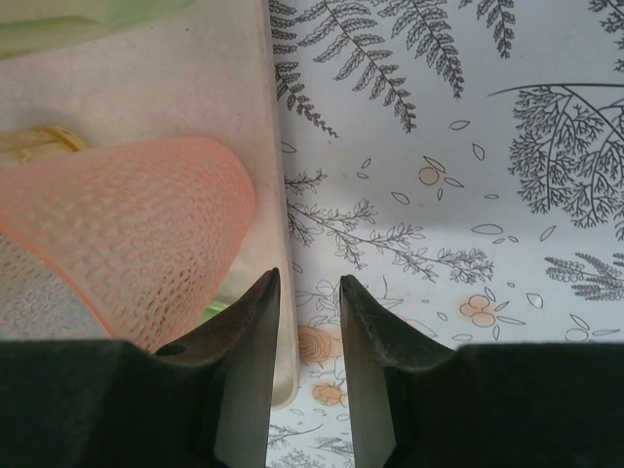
- How far is the pink tumbler at (127, 229) located from the surface at (105, 149), in inches?
- 1.5 inches
- How far is the surface at (426, 41) located from the surface at (502, 175), in inches?
- 2.1 inches
- How far is the surface at (195, 117) located from the surface at (580, 310), in inches?
- 7.0 inches
- How far is the surface at (168, 89) located from the surface at (288, 35), in inches?
- 2.2 inches
- is the pink tumbler at (127, 229) further away than 2 inches from cam
Return a boolean.
- True
- What is the distance between the camera and the surface at (502, 175), in inches?
- 5.5 inches
